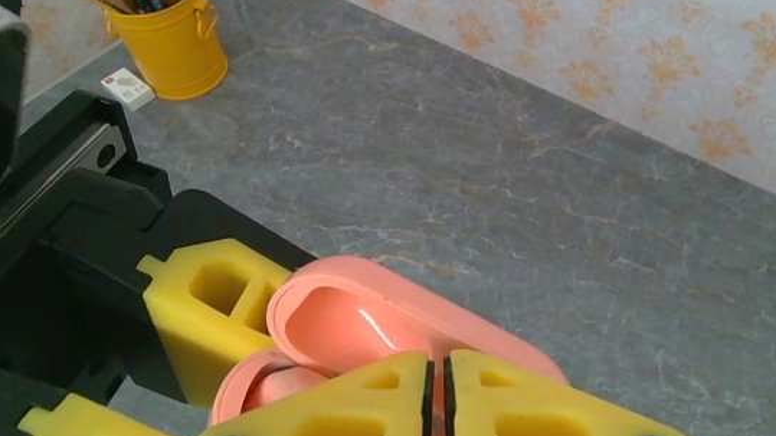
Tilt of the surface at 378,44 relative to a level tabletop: 0°
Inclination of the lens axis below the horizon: 57°
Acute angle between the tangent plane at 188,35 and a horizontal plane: 86°
